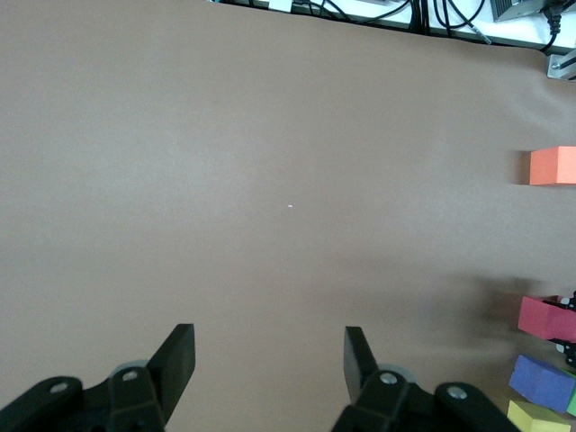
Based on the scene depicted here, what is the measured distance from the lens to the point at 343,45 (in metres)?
0.610

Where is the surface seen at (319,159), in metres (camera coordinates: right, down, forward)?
(0.050, -0.105, 0.614)

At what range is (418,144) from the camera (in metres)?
0.617

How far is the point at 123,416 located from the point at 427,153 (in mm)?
626

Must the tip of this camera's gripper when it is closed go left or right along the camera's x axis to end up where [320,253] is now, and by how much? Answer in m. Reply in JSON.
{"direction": "right", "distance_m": 0.063}

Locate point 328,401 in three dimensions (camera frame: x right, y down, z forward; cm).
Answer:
(6.9, 32.8, 62.5)

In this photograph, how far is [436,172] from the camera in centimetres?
61.9

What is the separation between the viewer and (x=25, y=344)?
612mm

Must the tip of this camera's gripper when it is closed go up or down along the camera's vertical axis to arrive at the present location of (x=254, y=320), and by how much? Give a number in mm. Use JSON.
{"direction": "down", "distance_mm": 117}

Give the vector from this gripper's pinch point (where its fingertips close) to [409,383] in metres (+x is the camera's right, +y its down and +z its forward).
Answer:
(0.048, -0.010, -0.053)

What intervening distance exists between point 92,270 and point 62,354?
6.27 inches

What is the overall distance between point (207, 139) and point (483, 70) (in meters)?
0.505

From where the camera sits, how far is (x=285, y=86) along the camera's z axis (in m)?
0.610

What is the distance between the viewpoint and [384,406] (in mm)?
97

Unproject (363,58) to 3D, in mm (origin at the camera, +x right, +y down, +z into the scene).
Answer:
(127, -283, 611)

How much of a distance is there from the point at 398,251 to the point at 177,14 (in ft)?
1.863

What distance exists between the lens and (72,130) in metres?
0.604

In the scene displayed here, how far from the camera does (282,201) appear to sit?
0.615 metres

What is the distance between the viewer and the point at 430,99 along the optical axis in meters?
0.615

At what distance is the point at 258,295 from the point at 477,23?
62.7 centimetres

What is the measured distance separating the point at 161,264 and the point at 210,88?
31.9cm

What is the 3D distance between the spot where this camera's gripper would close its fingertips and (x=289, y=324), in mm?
472
